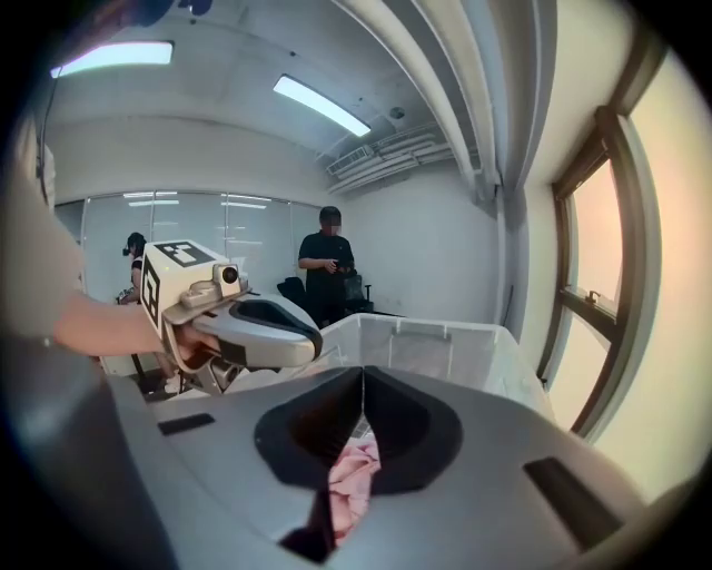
Query: how far away is point (437, 195) from the camera in this shot
In cm, please.
Result: 241 cm.
Query: Distance of point (307, 158) from the lens in cm?
Result: 282 cm.
Query: When you look at this picture and think about how far things are from the camera, which would you say is nearer, point (240, 261) or point (391, 204)?
Result: Point (240, 261).
Query: depth from camera for point (388, 305)
In cm, please.
Result: 331 cm.
Query: What is the depth value of point (387, 200) in cm?
Result: 300 cm.
Query: Estimate how far from the lens point (482, 256) is. In cm, please.
Result: 216 cm.
